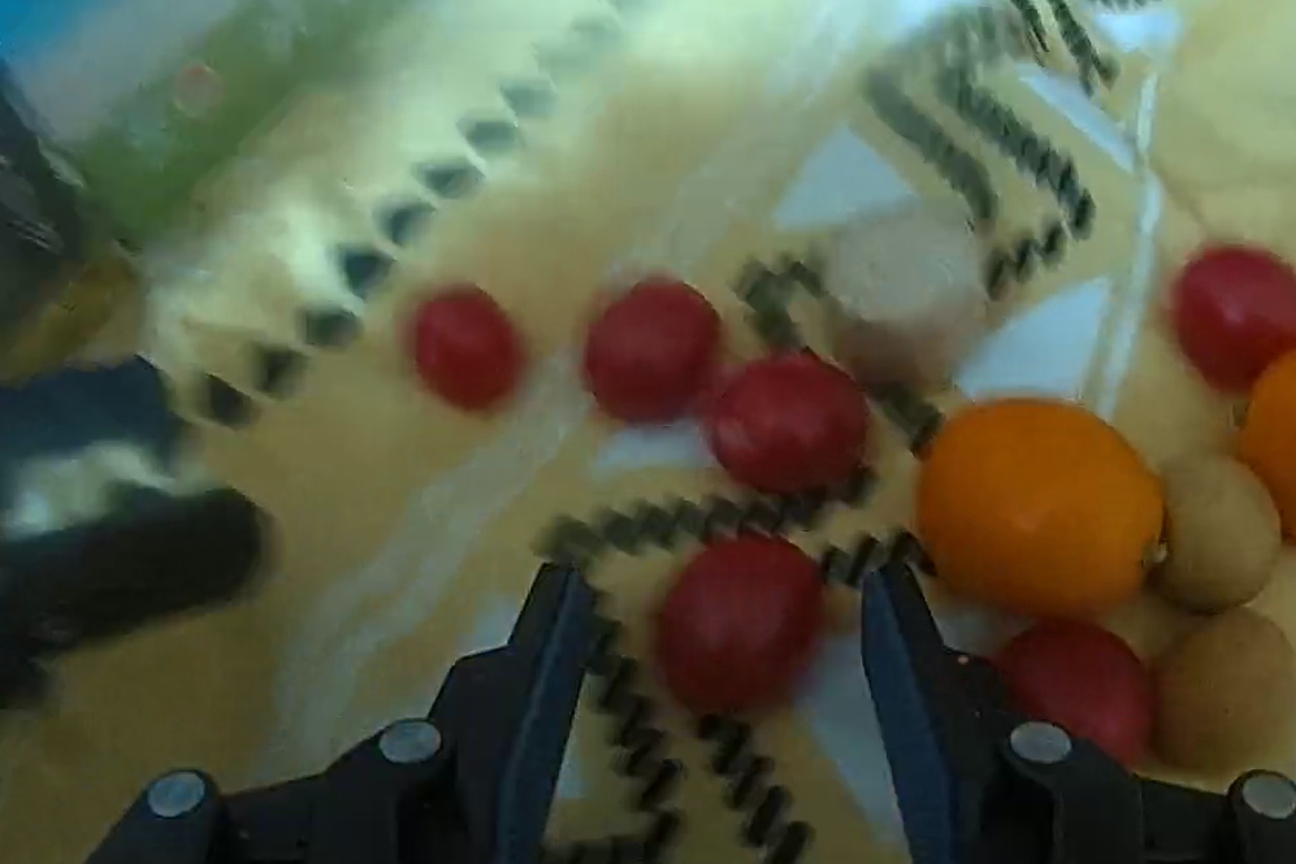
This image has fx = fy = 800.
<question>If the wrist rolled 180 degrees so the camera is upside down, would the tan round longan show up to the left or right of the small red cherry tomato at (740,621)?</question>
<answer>left</answer>
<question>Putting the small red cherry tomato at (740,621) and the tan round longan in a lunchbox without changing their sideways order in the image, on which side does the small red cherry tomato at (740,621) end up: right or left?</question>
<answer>left</answer>
